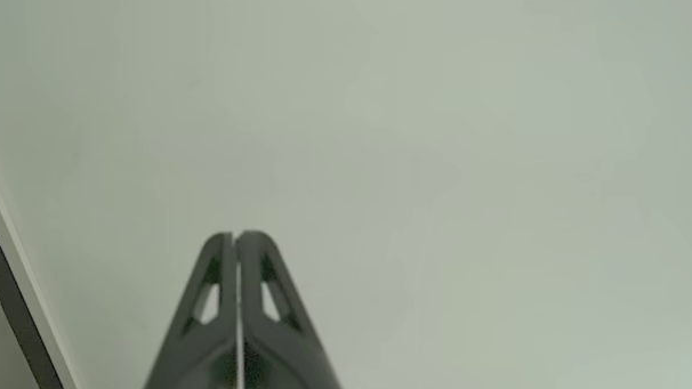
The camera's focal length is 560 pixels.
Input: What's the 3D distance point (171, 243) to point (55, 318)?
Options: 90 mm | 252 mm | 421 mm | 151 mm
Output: 252 mm
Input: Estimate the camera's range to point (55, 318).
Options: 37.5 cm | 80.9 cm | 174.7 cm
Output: 80.9 cm
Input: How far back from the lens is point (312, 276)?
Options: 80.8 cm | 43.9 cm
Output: 80.8 cm
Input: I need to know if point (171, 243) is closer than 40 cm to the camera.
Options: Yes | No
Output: No
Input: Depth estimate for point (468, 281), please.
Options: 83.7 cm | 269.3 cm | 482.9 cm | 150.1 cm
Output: 83.7 cm
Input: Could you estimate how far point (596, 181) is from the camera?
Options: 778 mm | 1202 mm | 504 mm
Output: 778 mm
